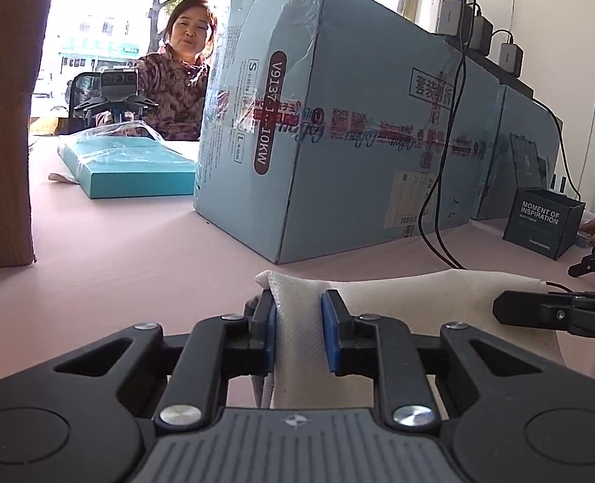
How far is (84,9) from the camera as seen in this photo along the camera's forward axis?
2.557m

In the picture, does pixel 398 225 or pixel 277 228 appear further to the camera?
pixel 398 225

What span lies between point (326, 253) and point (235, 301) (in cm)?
15.3

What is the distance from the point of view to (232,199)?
1.390ft

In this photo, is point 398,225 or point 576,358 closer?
point 576,358

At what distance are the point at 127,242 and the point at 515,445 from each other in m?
0.381

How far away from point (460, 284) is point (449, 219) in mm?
469

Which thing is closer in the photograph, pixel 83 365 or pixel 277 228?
pixel 83 365

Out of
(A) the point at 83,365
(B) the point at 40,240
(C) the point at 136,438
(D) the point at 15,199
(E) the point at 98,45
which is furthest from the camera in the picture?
(E) the point at 98,45

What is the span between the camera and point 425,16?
2.095 metres

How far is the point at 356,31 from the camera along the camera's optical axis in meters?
0.346

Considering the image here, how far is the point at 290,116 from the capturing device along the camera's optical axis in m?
0.350

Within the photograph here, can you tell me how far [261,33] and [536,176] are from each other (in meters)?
0.658

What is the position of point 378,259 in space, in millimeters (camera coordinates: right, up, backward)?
(93, -22, -456)

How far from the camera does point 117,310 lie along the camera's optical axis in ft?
0.854

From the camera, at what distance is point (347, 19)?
1.093 feet

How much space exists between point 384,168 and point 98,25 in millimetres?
3353

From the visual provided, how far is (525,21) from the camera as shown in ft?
6.527

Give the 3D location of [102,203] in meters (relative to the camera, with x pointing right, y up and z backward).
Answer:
(-0.247, 0.045, -0.459)

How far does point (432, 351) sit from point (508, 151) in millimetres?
781

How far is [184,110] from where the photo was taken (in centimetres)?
121.3

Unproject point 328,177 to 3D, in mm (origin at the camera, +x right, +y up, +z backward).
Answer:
(31, 64, -392)

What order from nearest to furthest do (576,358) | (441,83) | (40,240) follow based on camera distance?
(576,358), (40,240), (441,83)
